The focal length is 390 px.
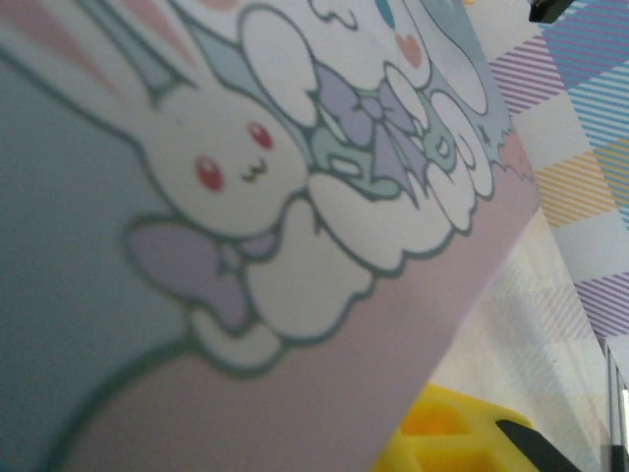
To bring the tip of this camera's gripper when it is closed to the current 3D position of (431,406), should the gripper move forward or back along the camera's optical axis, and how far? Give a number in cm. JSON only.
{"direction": "back", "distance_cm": 2.4}

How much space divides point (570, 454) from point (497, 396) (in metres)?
0.122

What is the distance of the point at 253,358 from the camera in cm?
5.0

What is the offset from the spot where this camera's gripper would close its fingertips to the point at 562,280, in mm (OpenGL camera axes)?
(307, -17, -370)

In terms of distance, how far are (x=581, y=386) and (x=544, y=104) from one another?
1.254 ft

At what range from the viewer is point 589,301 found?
56.4cm

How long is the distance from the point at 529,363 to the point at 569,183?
378 mm

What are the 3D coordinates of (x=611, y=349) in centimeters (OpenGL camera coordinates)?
(44.5, -16.5, -56.1)

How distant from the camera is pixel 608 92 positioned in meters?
0.500

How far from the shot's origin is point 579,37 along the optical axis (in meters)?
0.505

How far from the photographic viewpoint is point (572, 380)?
35.3 cm

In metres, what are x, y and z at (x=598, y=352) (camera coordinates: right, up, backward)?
(0.369, -0.147, -0.487)

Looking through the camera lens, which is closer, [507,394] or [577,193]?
[507,394]

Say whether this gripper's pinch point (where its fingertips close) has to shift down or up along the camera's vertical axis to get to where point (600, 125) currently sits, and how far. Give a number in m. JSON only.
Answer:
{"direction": "up", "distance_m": 0.185}

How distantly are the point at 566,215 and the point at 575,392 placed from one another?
11.89 inches

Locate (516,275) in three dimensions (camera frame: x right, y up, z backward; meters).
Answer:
(0.177, -0.033, -0.328)

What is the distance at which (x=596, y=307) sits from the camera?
0.561 m

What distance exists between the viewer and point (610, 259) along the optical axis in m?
0.538

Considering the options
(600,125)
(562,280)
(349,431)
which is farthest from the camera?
(600,125)

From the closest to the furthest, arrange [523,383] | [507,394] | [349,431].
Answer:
[349,431] < [507,394] < [523,383]

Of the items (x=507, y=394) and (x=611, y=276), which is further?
(x=611, y=276)

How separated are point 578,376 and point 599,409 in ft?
0.175

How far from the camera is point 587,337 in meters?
0.463

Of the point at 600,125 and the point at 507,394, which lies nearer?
the point at 507,394

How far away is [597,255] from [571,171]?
12.5 cm

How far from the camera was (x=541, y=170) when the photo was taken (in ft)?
1.848

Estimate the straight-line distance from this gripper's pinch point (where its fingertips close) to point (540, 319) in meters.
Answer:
0.325
